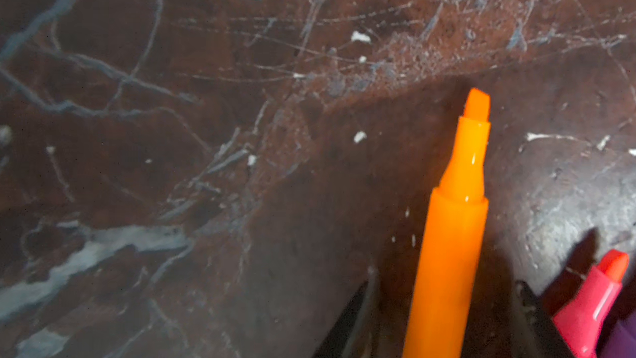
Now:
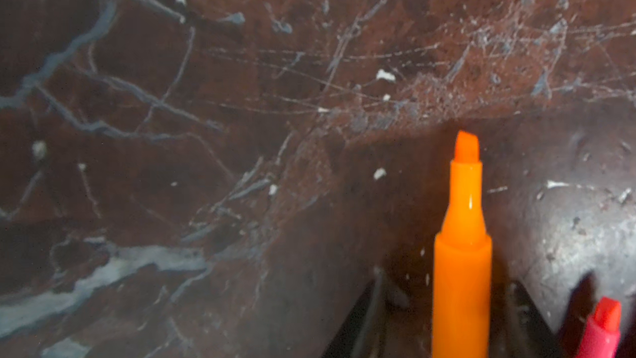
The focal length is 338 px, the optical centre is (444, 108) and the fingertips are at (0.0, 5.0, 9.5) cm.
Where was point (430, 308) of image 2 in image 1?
[419, 269]
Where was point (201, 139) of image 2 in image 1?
[174, 113]
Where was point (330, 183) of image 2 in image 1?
[309, 150]
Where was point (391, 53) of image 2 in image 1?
[365, 14]
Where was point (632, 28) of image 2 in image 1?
out of view
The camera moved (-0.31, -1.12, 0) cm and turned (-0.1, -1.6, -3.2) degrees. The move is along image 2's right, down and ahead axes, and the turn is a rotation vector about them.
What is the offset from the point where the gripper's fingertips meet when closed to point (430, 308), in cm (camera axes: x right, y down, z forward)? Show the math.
Match in image 1: (419, 269)
Lens distortion: small
Corrected for the turn = (419, 269) rotated by (0.1, 1.6, 3.2) degrees = (420, 267)
Parallax in y = 267 − 308 = -41 px
Pixels from centre = 267 − 108 = 159 px
Depth = (focal length × move down − pixels from centre × move ahead) ÷ parallax = (338 × (-1.12) − 159 × 0) ÷ (-41) = (-378.56 − 0) ÷ (-41) = -378.56 ÷ (-41) = 9.2 cm
Right of the camera ≈ -0.4 cm
Down from the camera ≈ 5.1 cm
Offset = (right, down, depth) − fingertips = (-0.4, 5.1, 9.2) − (0.0, 5.0, 9.5) = (-0.4, 0.1, -0.3) cm
Between the fingers? yes
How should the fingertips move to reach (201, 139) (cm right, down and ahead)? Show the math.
Match in image 1: (174, 113)
Lens distortion: small
Corrected for the turn = (174, 113) rotated by (0.1, 1.6, 3.2) degrees = (189, 98)
Parallax in y = 98 − 139 = -41 px
Pixels from centre = 98 − 108 = -10 px
Depth = (focal length × move down − pixels from centre × move ahead) ÷ parallax = (338 × (-1.12) − (-10) × 0) ÷ (-41) = (-378.56 − 0) ÷ (-41) = -378.56 ÷ (-41) = 9.2 cm
Right of the camera = (x − centre x) × depth ÷ focal length = (201 − 444) × 9.2 ÷ 338 = -6.6 cm
Down from the camera = (y − centre y) × depth ÷ focal length = (139 − 108) × 9.2 ÷ 338 = 0.8 cm
Offset = (right, down, depth) − fingertips = (-6.6, 0.8, 9.2) − (0.0, 5.0, 9.5) = (-6.6, -4.2, -0.3) cm
Between the fingers? no
